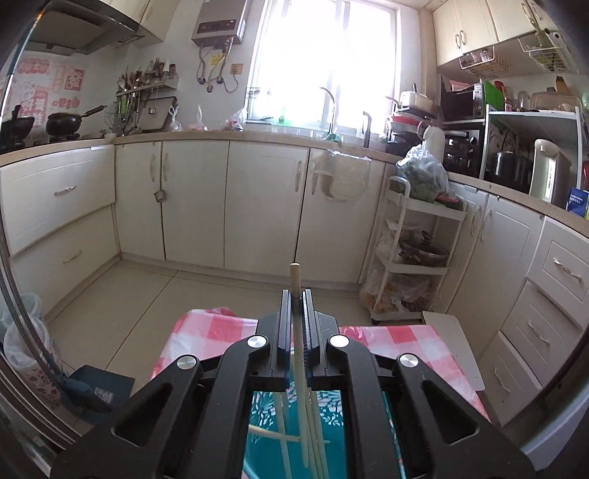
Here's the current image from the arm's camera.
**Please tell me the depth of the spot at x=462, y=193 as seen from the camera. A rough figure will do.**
85 centimeters

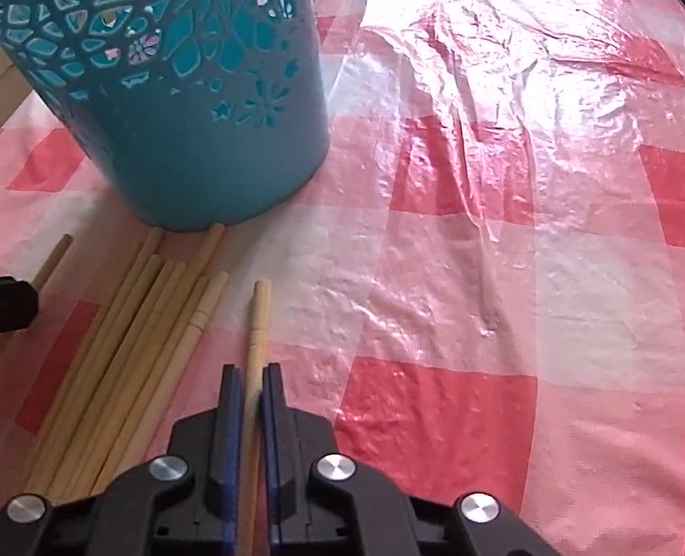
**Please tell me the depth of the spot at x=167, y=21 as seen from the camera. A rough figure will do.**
10 centimeters

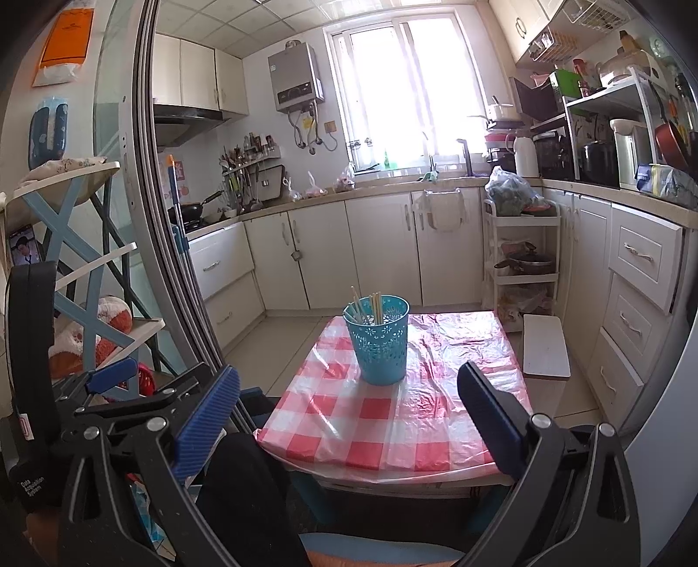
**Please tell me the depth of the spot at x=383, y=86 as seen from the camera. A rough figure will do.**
156 centimeters

